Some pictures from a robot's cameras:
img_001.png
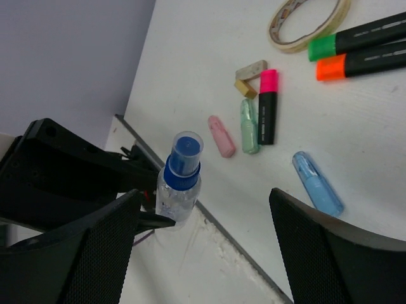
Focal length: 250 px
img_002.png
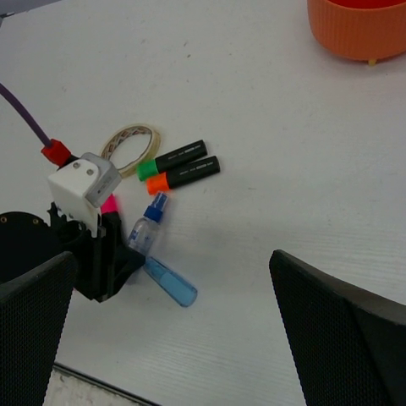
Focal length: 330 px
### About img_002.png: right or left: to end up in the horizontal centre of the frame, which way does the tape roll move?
Right

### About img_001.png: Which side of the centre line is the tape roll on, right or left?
Right

